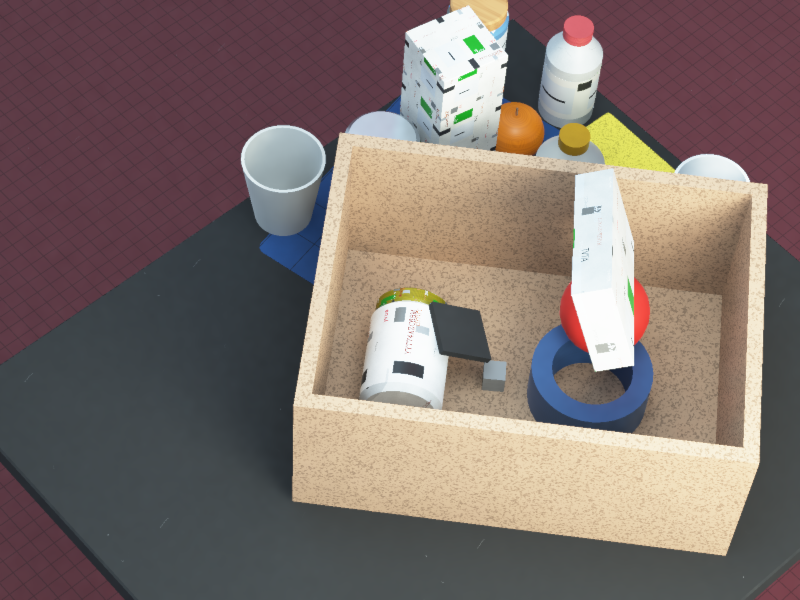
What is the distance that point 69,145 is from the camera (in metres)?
3.035

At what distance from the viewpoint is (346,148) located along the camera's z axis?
6.697 feet

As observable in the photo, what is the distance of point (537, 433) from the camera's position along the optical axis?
1880 millimetres

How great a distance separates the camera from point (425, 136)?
7.027ft

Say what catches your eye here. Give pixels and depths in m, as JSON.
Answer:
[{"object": "box", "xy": [454, 81], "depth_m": 2.050}, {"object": "bottle", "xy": [570, 74], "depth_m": 2.212}]

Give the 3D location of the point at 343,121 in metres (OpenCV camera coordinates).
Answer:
(-0.079, -0.250, 3.080)

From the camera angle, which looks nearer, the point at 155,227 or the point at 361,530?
the point at 361,530

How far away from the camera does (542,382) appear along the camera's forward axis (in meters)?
2.049

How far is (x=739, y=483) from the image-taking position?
1.904m

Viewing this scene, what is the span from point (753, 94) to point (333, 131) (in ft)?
1.982

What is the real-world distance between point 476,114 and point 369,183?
12.6 cm

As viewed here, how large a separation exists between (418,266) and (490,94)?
191 mm

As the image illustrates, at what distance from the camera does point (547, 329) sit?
2.140 m

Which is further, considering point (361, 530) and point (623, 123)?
point (623, 123)

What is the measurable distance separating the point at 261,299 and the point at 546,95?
37.1 cm

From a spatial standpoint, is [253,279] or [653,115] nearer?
[253,279]

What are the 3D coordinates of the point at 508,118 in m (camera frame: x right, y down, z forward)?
(0.109, -0.183, 2.216)

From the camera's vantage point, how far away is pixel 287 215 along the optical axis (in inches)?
84.77
